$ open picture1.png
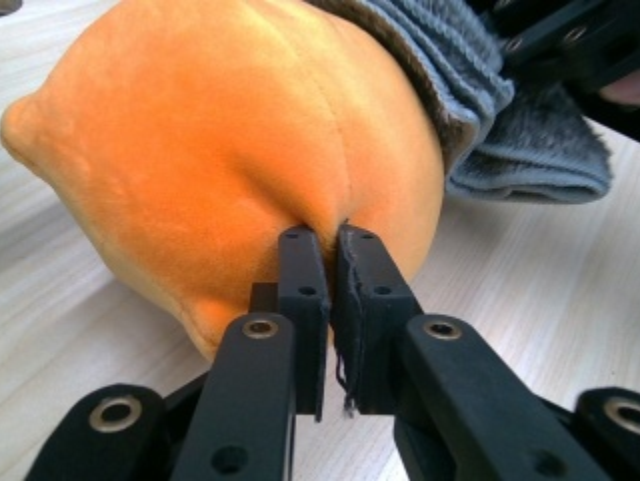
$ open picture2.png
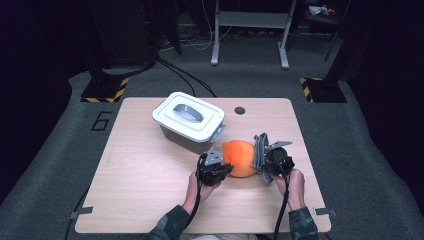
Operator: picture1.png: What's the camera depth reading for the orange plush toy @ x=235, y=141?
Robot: 3.8 in.
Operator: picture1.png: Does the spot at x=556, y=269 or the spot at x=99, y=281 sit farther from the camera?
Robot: The spot at x=556, y=269.
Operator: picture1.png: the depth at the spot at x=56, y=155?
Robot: 4.2 in.
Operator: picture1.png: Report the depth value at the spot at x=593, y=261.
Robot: 9.5 in.
